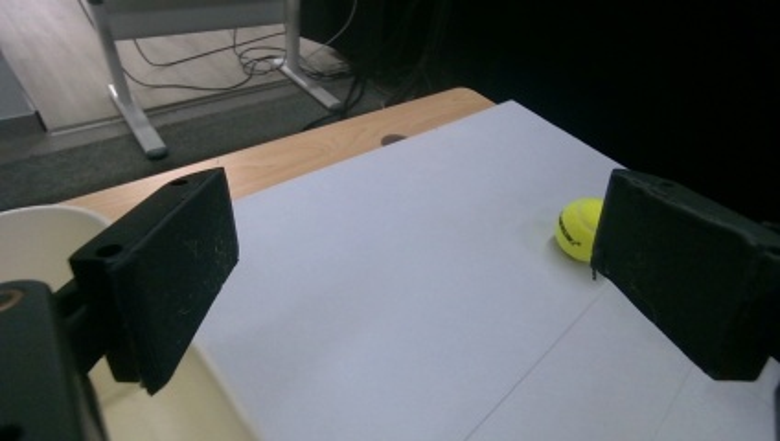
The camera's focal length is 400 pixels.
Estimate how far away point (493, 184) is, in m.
0.504
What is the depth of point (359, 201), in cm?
43.5
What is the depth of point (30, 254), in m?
0.187
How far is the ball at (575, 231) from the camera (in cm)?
41.4
